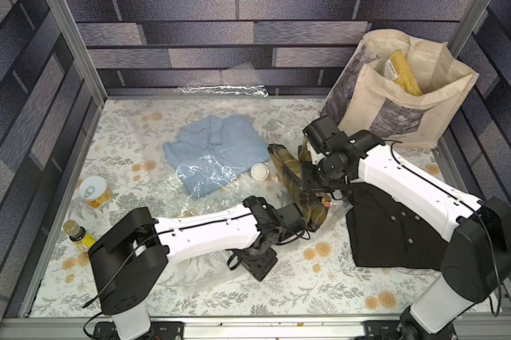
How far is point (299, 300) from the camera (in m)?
0.809
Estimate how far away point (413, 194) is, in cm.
51.6
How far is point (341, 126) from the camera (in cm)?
102.6
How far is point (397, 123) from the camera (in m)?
0.942
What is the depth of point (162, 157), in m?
1.067
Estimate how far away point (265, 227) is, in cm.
58.2
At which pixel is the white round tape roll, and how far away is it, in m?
(92, 188), 0.934 m
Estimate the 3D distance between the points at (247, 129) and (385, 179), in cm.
59.9
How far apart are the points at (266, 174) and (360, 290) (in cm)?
38.7
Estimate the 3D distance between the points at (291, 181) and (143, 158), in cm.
47.4
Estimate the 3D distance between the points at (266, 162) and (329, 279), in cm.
36.1
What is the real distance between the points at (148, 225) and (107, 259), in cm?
7.9
